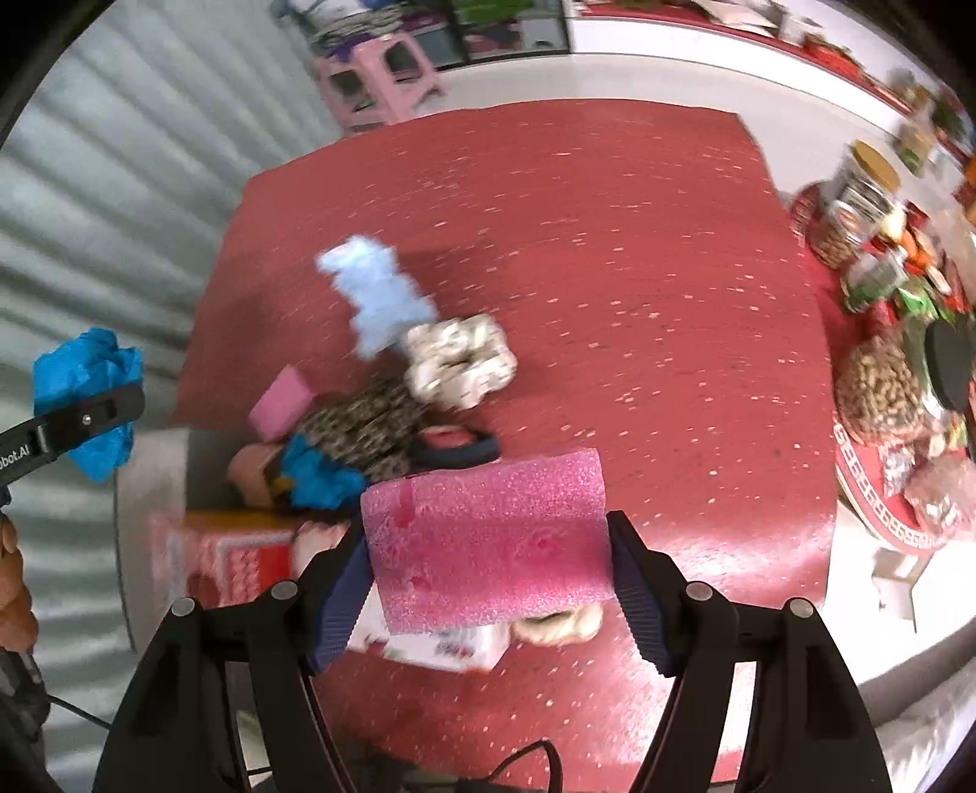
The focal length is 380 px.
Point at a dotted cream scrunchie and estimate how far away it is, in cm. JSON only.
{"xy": [459, 359], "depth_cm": 27.5}
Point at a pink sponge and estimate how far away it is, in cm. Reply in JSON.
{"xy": [493, 543], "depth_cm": 10.0}
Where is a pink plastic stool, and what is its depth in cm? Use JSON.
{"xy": [388, 105], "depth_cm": 96.2}
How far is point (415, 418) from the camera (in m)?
0.278
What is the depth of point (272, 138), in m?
0.798
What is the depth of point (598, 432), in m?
0.272
